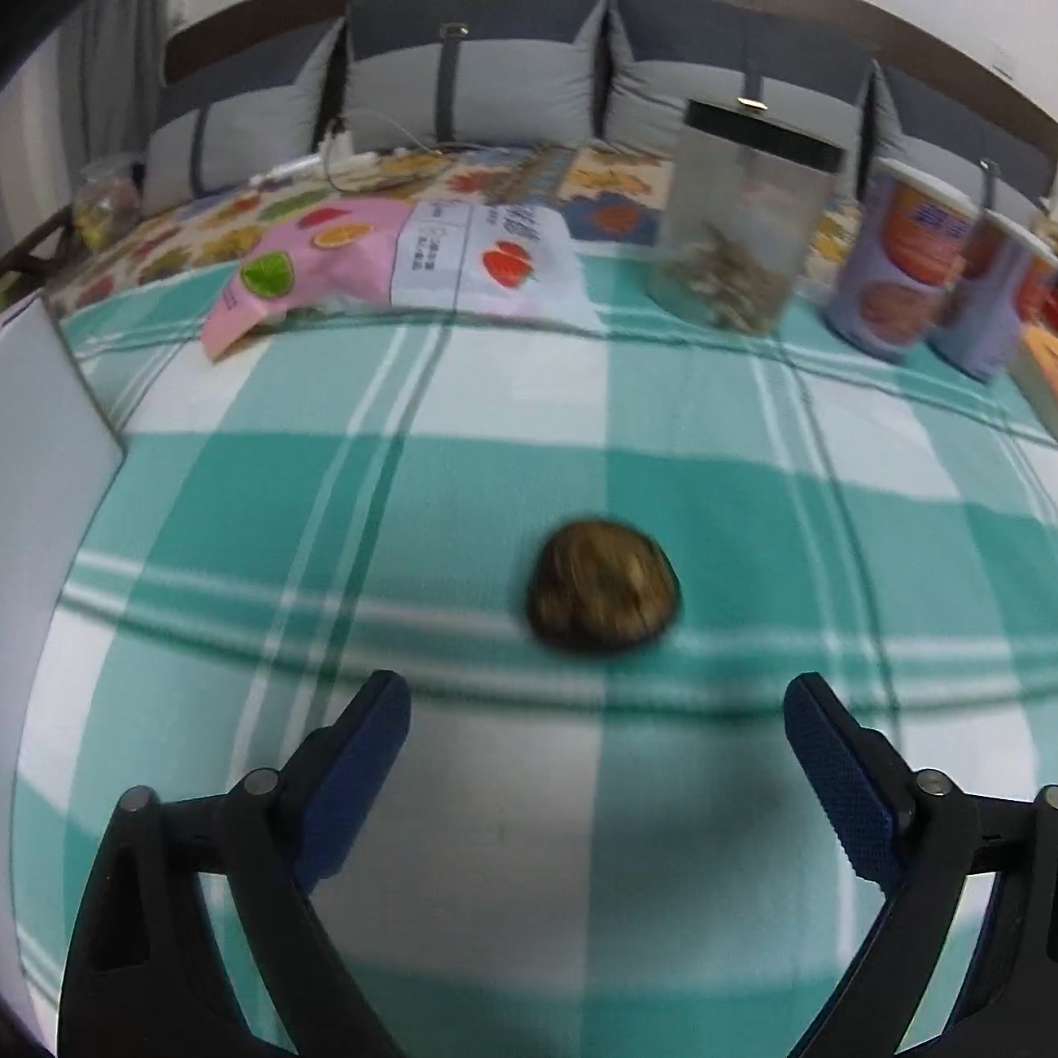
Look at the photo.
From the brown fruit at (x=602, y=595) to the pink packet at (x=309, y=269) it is 21.5 cm.
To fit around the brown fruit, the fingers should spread 4.1 cm.
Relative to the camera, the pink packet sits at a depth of 19.2 cm.
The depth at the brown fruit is 12.5 cm.
